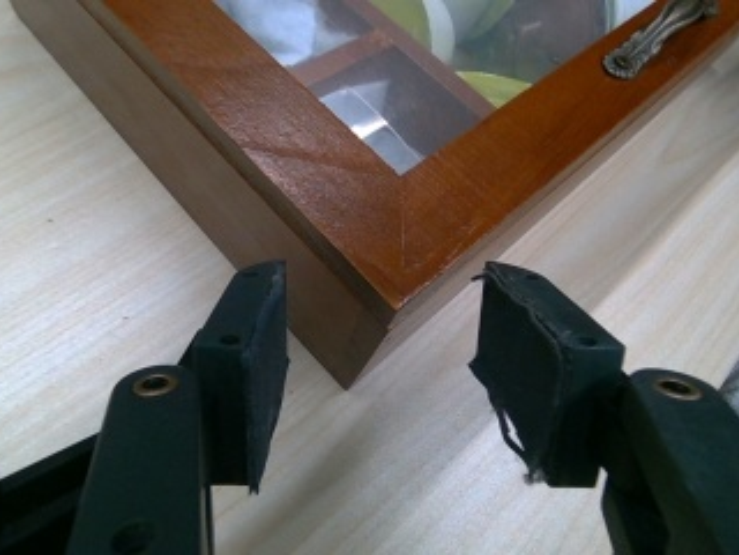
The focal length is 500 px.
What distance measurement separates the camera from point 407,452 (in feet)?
0.465

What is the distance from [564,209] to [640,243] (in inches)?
1.24

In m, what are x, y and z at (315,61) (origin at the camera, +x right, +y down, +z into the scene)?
(-0.015, -0.058, 0.134)

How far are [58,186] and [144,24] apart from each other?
6.8 centimetres

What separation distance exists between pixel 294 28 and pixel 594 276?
0.131m

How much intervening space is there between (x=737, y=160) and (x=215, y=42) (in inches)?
9.00

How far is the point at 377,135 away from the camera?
0.448 ft

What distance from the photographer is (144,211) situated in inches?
6.28

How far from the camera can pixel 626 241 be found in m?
0.194

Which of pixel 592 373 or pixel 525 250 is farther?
pixel 525 250

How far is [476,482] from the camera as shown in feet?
0.466

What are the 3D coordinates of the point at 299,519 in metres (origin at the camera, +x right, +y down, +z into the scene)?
(-0.018, 0.062, 0.128)

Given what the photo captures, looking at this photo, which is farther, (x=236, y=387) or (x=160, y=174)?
(x=160, y=174)

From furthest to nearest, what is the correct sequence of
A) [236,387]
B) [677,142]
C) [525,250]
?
1. [677,142]
2. [525,250]
3. [236,387]

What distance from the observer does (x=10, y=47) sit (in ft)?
0.589

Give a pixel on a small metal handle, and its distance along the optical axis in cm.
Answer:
(657, 28), 15.4 cm

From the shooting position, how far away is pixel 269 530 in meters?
0.126

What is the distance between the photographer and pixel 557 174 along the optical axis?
0.410 ft
